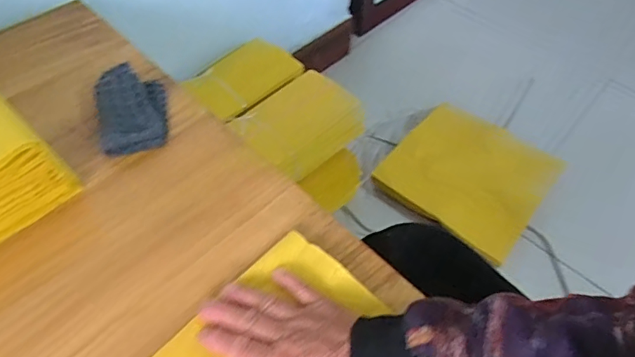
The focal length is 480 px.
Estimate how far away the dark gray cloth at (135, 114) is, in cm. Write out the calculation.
Edges: (126, 62), (126, 155)
Actual span: about 10.3 cm
Span in pixels = 155 - 62 = 93 px
Distance = focal length * actual span / span in pixels = 480 * 10.3 / 93 = 53.2 cm
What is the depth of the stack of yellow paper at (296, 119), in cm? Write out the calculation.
Edges: (260, 155), (348, 91)
Actual span: about 19.1 cm
Span in pixels = sqrt((348 - 260)^2 + (155 - 91)^2) = 109 px
Distance = focal length * actual span / span in pixels = 480 * 19.1 / 109 = 84.1 cm
